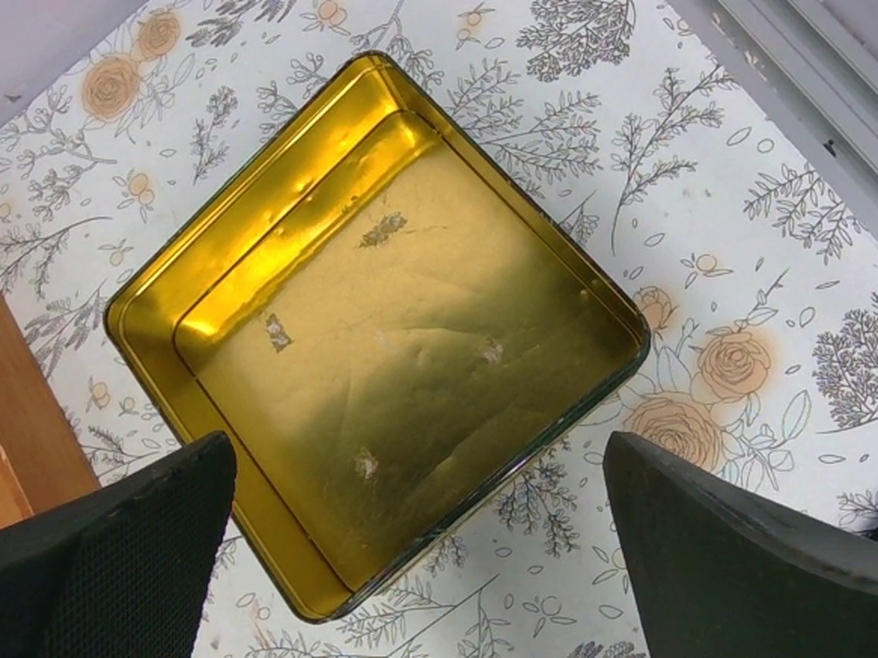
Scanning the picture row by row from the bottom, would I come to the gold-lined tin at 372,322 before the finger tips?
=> no
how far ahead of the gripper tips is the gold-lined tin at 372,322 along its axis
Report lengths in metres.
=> 0.13 m
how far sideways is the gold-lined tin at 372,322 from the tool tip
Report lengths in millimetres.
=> 24 mm left
